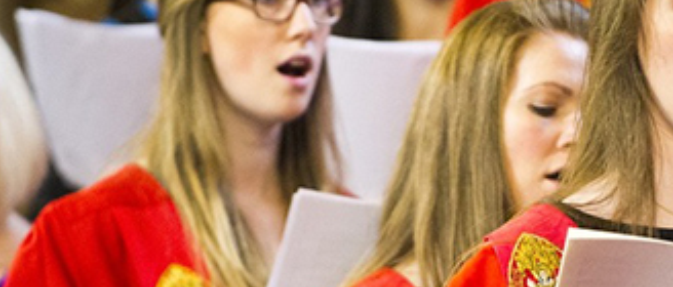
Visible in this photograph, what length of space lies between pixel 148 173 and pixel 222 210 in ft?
0.76

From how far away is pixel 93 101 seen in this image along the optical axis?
9.48 m

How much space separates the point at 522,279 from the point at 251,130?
2359 millimetres

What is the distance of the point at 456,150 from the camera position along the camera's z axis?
6.95 metres

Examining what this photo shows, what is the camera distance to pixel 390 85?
8220mm

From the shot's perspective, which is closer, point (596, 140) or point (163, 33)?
point (596, 140)

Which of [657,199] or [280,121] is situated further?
[280,121]

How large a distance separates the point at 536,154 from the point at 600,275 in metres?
1.56

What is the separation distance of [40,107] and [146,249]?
2.11 meters

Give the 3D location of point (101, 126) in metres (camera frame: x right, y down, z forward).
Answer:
(-0.51, -0.04, 9.57)

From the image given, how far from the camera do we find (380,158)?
8501 millimetres

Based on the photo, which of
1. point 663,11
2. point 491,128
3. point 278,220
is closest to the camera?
point 663,11

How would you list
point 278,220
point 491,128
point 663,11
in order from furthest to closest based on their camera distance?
point 278,220 → point 491,128 → point 663,11

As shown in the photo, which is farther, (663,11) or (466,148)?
(466,148)

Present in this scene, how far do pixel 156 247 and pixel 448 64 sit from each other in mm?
989

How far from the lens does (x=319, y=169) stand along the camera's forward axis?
8.39 metres

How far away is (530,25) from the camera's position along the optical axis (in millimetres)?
6981

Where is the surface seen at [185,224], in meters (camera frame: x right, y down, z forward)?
(-0.27, 0.14, 7.91)

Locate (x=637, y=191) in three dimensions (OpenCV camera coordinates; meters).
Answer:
(0.41, 0.06, 5.95)

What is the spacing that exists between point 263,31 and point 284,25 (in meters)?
0.04

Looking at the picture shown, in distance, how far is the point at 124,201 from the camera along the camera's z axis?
26.2 ft

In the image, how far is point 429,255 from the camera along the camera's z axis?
6.96m

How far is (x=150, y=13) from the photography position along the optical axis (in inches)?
427
